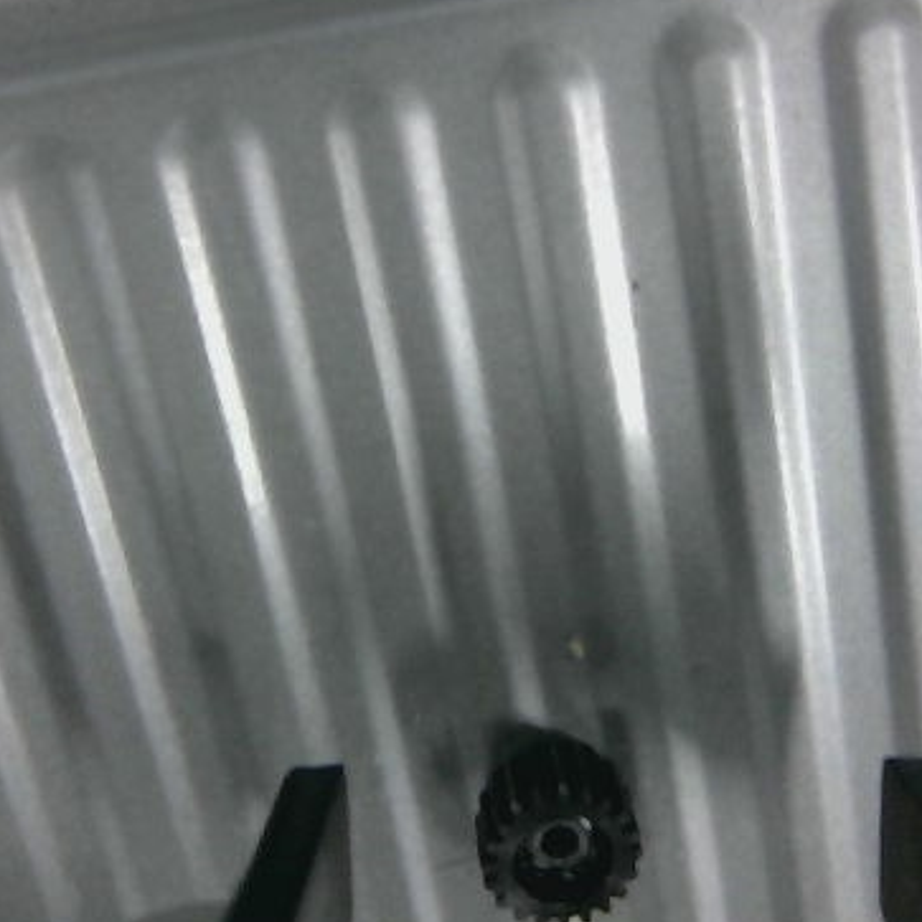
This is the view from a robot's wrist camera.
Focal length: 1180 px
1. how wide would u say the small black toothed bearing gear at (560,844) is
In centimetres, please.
2.0 centimetres
